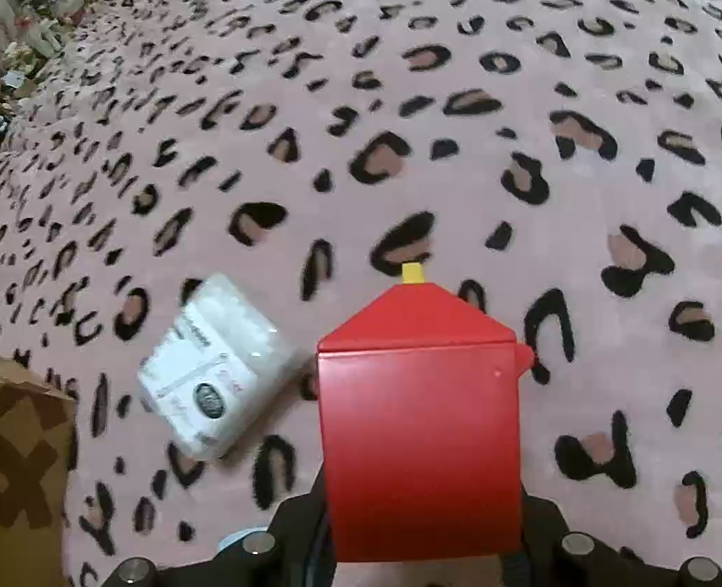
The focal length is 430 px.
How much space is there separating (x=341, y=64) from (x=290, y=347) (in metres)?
0.229

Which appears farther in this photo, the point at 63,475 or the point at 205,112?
the point at 205,112

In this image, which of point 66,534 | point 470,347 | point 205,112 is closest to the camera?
point 470,347

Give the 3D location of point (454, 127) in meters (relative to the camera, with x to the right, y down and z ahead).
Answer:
(0.051, -0.097, 0.233)

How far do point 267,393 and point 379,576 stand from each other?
10.0 centimetres

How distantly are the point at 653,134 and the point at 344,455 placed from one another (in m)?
0.240

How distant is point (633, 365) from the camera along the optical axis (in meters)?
0.159

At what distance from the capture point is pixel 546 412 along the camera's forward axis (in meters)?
0.169

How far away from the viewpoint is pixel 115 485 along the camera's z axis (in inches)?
8.85

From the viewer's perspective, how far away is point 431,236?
21.0 centimetres

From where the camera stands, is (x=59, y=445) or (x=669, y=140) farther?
(x=59, y=445)

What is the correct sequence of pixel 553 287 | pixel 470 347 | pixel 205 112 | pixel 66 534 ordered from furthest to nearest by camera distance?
pixel 205 112
pixel 66 534
pixel 553 287
pixel 470 347

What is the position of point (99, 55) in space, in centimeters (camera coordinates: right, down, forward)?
(-49.3, -45.0, 59.9)

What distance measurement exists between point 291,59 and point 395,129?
15.4 centimetres

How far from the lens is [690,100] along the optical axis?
0.197 m

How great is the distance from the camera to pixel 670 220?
0.172 m

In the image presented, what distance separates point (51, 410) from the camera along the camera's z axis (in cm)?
23.6

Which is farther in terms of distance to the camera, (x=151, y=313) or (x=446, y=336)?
(x=151, y=313)

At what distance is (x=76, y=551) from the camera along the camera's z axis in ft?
0.719

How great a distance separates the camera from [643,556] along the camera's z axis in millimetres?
132

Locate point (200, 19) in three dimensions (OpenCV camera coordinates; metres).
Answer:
(-0.221, -0.364, 0.456)

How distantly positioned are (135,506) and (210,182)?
21.7 cm
